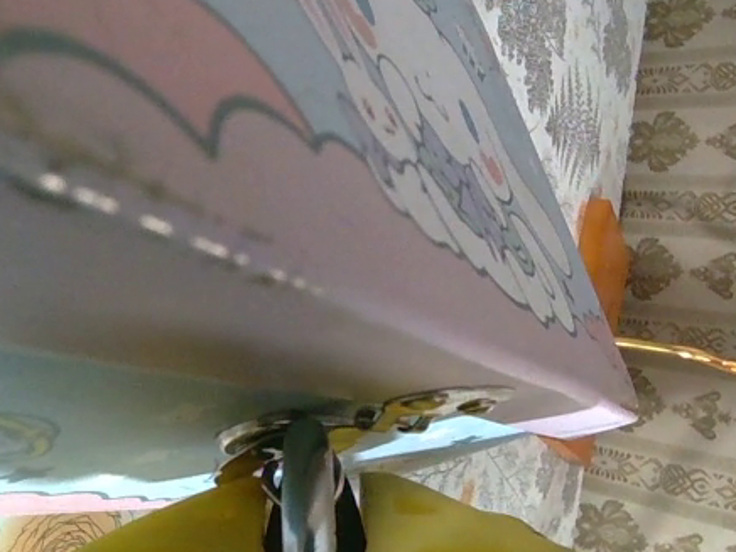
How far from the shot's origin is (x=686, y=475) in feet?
2.243

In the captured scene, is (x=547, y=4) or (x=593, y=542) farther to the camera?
(x=593, y=542)

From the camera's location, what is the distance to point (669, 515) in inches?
26.97

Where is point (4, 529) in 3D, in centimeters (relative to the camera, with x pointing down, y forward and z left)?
(6.2, 15.3, 8.9)

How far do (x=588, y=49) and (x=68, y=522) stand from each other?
52.2 cm

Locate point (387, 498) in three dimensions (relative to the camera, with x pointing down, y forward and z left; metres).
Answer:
(0.028, 0.083, -0.002)

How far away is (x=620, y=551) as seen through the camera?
70.3 centimetres

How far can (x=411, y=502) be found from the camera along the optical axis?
0.270 feet

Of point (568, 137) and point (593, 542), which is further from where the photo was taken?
point (593, 542)

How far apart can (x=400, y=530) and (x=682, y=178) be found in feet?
2.452

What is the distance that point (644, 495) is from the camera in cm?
70.0

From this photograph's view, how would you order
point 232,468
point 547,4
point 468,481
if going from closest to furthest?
1. point 232,468
2. point 468,481
3. point 547,4

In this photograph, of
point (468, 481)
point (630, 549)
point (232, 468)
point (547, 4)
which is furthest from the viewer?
point (630, 549)

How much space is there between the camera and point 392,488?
0.281 feet

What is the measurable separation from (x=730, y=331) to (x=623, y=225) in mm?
152

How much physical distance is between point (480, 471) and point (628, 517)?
1.173 feet

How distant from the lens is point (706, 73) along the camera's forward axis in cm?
73.4

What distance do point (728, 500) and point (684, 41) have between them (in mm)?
482

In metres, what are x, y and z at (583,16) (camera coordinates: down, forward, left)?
(-0.203, 0.525, -0.166)

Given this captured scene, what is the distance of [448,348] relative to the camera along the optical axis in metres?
0.076

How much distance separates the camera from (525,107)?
1.429ft

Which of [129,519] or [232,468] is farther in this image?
[129,519]

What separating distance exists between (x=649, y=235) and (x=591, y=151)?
0.201 metres
